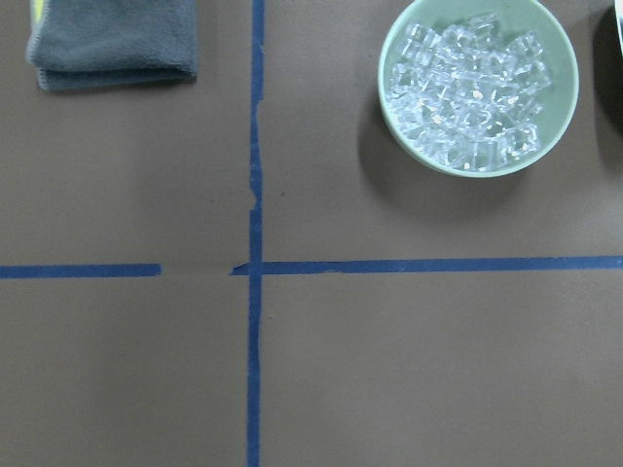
Camera distance of point (457,158)?
A) 139 cm B) 66 cm C) 32 cm
C) 32 cm
Is point (80,375) less than 40 cm from the camera?
A) Yes B) No
A) Yes
From where this photo was taken, how far away is point (254,93)?
A) 50 cm B) 35 cm
B) 35 cm
From where this photo was taken, how far away is point (42,394)?
A) 16 cm B) 34 cm
B) 34 cm
what is distance of point (608,170) to the camera
A) 72 cm B) 145 cm C) 36 cm
C) 36 cm
What's the camera's distance to point (163,400)?
A) 34 cm B) 54 cm
A) 34 cm
